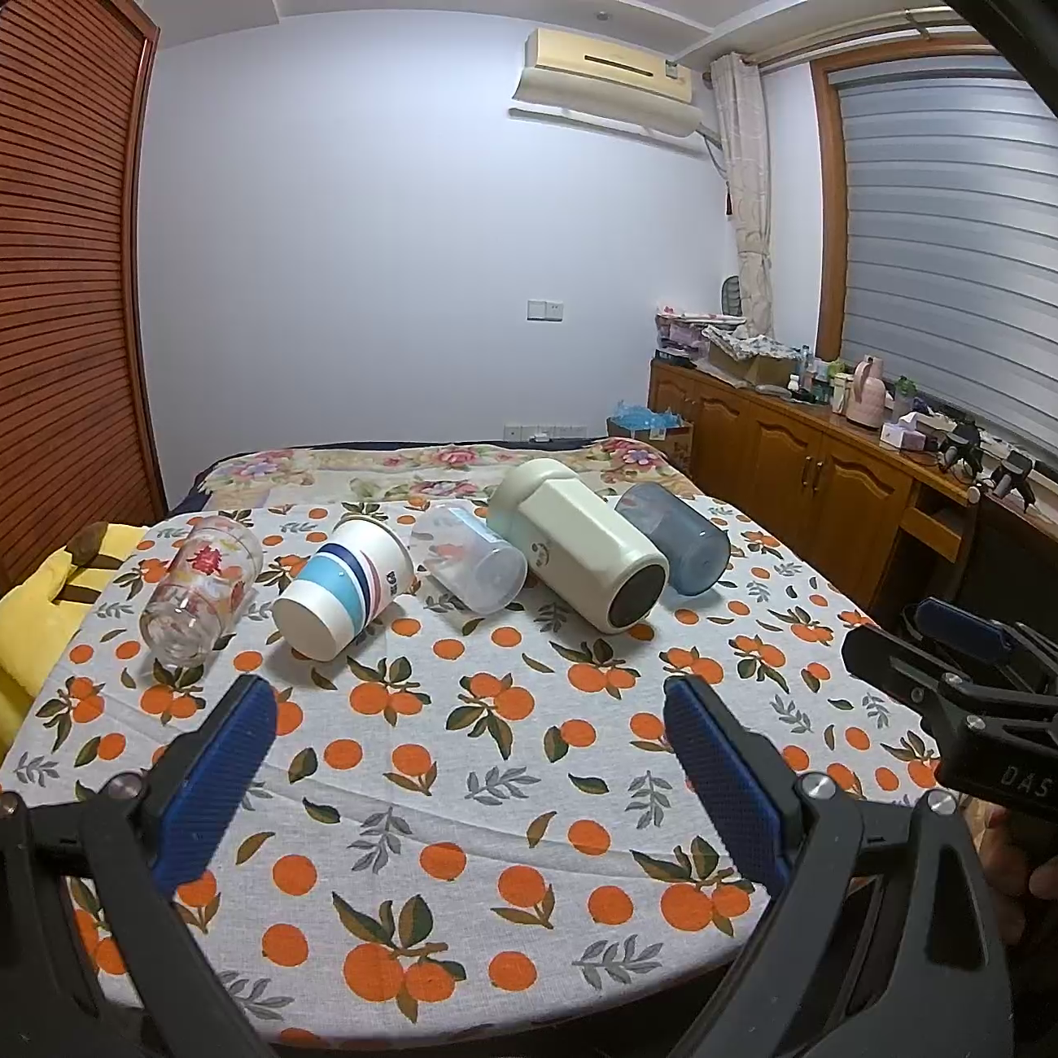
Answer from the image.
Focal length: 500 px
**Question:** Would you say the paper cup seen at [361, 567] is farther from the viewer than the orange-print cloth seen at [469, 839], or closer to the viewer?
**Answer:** farther

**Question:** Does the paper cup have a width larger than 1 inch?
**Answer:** yes

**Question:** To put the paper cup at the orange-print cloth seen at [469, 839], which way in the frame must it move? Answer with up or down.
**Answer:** down

